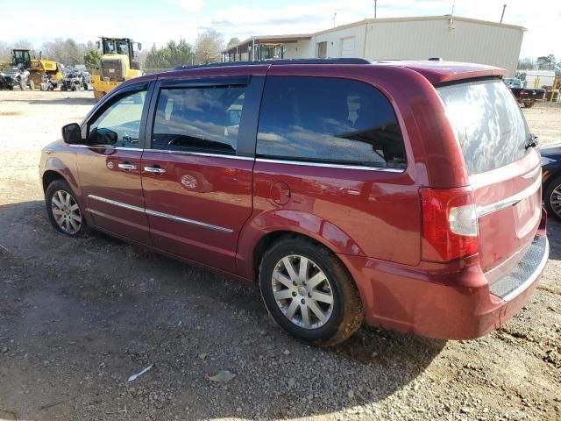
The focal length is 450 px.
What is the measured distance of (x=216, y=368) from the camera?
287cm

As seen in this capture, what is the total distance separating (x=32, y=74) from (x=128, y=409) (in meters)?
41.2

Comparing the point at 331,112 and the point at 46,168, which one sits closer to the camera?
the point at 331,112

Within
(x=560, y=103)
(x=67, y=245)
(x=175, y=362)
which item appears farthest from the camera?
(x=560, y=103)

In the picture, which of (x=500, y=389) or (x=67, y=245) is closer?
(x=500, y=389)

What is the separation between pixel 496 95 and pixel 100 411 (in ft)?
9.94

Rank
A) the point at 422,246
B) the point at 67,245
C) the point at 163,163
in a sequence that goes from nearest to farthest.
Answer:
the point at 422,246, the point at 163,163, the point at 67,245

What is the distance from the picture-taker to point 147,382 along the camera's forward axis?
274cm

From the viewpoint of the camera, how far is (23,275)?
4148 millimetres

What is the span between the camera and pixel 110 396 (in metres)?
2.62

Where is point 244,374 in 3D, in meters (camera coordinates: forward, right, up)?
(2.81, -0.22, -1.02)

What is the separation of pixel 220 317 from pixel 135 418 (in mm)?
1105

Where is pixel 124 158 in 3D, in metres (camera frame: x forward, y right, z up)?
(3.97, -1.37, 0.46)

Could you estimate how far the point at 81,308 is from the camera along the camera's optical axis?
11.8ft

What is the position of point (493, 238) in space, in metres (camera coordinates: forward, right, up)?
(2.51, 1.18, -0.15)

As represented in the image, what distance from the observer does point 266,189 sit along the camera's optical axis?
116 inches

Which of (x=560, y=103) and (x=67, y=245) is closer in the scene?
(x=67, y=245)

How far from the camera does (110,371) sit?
2842mm

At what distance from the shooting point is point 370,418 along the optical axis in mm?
2461

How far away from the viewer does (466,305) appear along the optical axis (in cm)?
238

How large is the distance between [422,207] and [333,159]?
2.01 feet

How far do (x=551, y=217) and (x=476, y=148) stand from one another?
13.4ft

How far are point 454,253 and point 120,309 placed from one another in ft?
8.44
